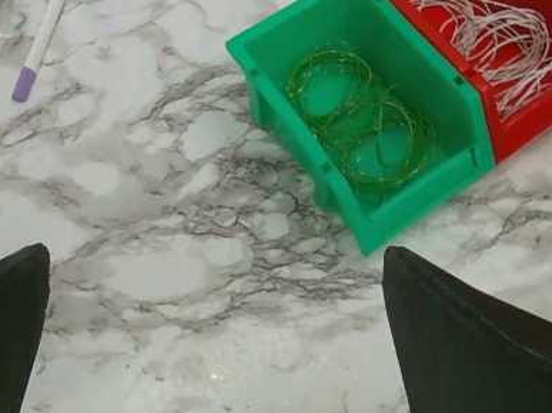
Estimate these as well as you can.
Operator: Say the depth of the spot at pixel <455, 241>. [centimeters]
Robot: 43.6 centimetres
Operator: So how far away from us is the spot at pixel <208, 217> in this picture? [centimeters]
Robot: 44.8 centimetres
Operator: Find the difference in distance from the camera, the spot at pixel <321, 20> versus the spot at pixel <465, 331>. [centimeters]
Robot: 34.3 centimetres
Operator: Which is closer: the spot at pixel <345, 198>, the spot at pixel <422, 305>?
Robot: The spot at pixel <422, 305>
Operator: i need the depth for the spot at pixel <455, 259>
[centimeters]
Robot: 43.1 centimetres
